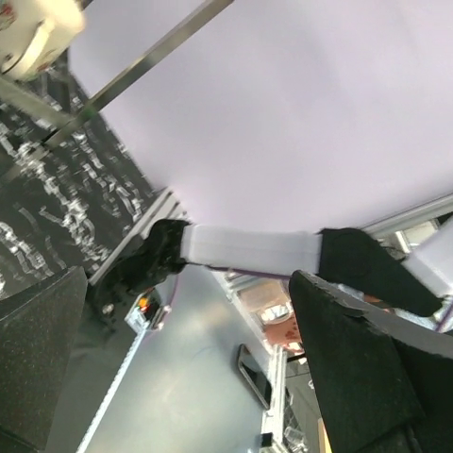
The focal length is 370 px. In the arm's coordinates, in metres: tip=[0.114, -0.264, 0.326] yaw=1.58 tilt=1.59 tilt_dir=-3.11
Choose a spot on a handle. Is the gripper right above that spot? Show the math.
Handle: pixel (22, 66)
Going straight down, the gripper lands: left of the picture
Offset right in the picture ≈ -0.066 m, ignoring height (the point only appears right of the landing spot because of the viewpoint)
Offset up in the picture ≈ 0.380 m
Picture right, in the arm's axes = (cos(yaw), sin(yaw)) = (cos(1.58), sin(1.58)) = (-0.009, 1.000)
Picture up, in the arm's axes = (-sin(yaw), cos(yaw)) = (-1.000, -0.009)
Move = offset right × picture right + offset up × picture up = -0.066 × (-0.009, 1.000) + 0.380 × (-1.000, -0.009) = (-0.379, -0.069) m
Target = tip + move = (0.114, -0.264) + (-0.379, -0.069) = (-0.265, -0.333) m
Distance to move = √((-0.379)² + (-0.069)²) = 0.385 m
Lined up (within 0.02 m)? 0.385 ≥ 0.02, so no
